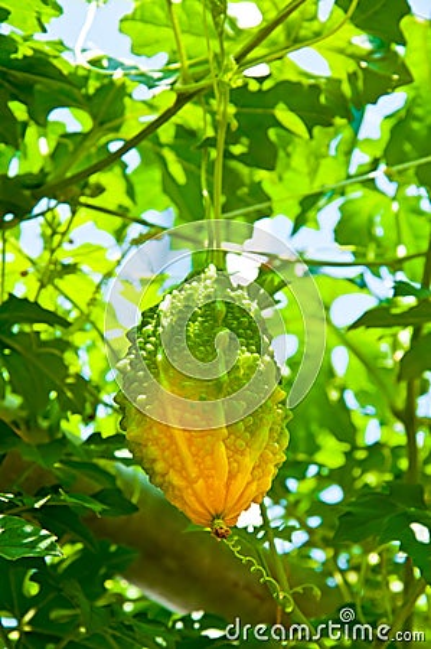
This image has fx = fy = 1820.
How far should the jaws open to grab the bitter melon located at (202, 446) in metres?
0.079 m
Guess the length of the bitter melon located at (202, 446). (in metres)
0.125 m
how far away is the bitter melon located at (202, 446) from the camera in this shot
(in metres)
0.871 m
